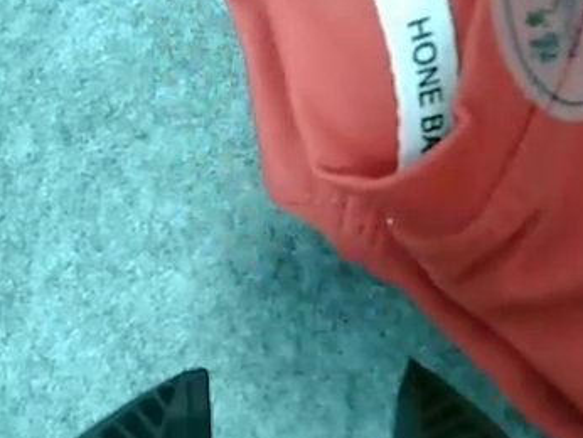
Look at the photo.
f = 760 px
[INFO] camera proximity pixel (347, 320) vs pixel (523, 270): pixel (523, 270)
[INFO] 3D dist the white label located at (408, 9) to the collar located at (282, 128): 29 millimetres
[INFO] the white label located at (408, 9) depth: 109 millimetres
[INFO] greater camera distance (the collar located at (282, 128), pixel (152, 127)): pixel (152, 127)
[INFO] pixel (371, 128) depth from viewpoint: 115 millimetres
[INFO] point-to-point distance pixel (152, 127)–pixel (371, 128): 60 millimetres
